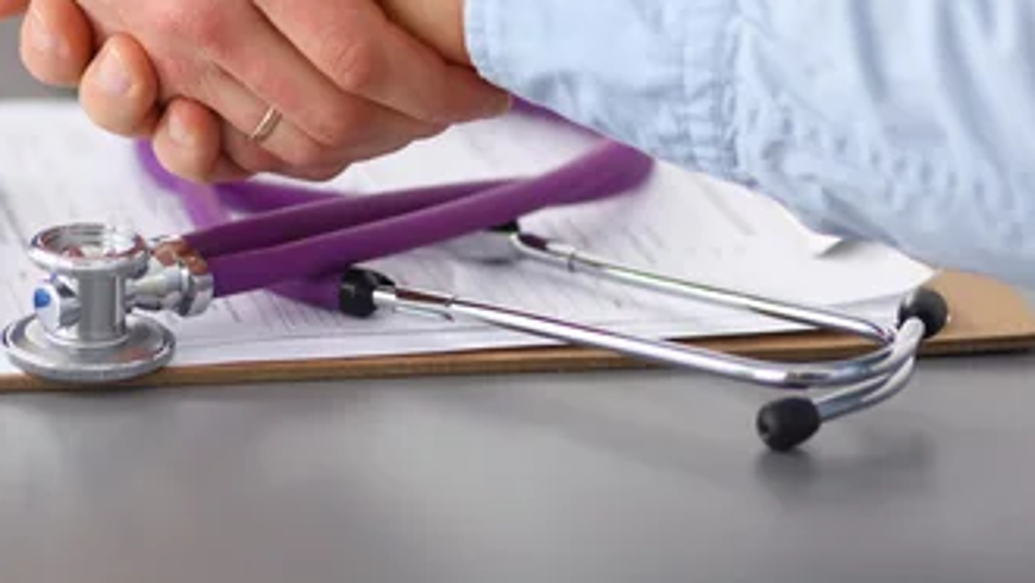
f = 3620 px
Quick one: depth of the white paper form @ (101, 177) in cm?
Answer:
105.8
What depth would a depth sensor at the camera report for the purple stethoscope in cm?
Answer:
96.2
